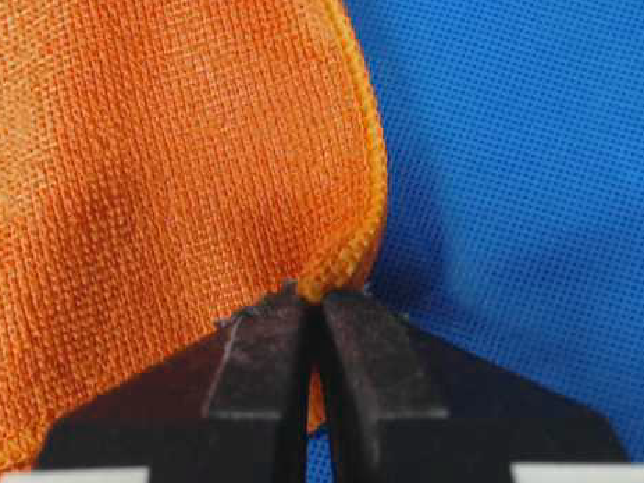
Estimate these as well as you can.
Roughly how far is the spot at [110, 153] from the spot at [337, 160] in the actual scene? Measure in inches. About 1.8 inches, straight-line.
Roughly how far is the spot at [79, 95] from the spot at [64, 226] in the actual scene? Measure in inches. About 1.1 inches, straight-line.
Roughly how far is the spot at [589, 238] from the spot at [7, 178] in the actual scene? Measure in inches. About 4.5 inches, straight-line.
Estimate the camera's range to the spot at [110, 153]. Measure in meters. Close to 0.180 meters.
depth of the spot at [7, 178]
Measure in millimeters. 179 millimeters, roughly.
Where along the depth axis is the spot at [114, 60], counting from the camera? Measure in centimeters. Depth: 18.3 centimeters.
